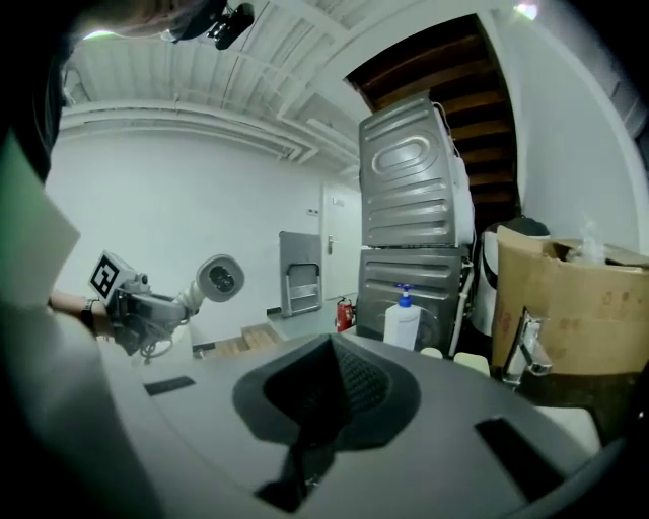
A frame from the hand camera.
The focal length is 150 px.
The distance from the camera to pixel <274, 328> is 67 in.
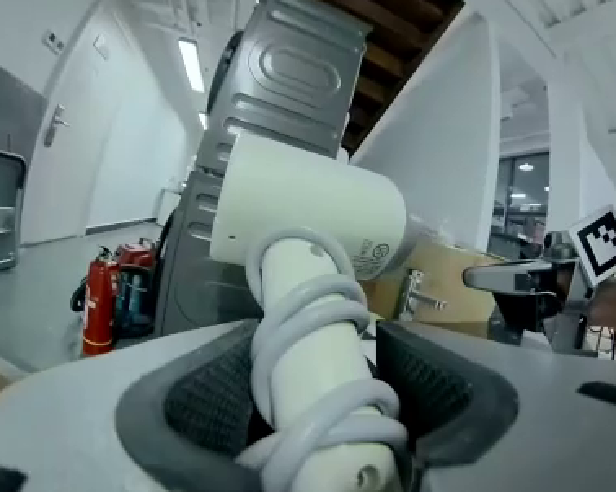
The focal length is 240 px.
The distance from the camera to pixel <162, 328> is 31 in.
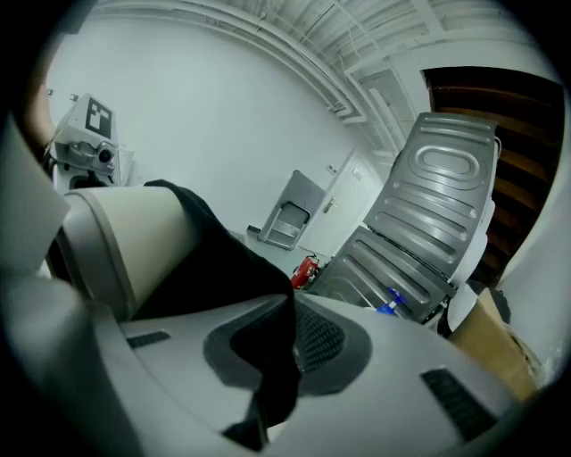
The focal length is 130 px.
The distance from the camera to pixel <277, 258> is 74 in.
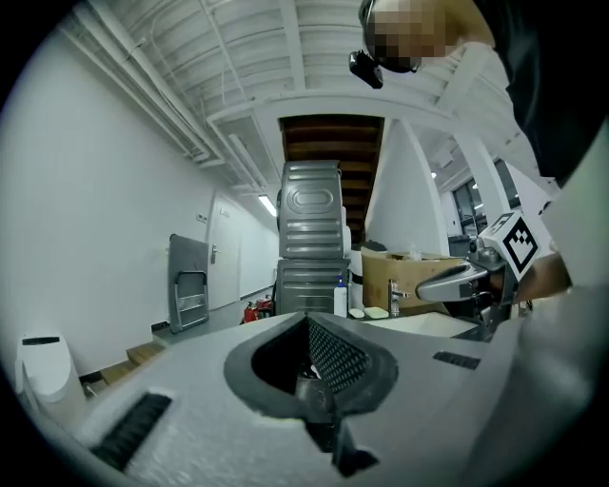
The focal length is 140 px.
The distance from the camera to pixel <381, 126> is 54 in.
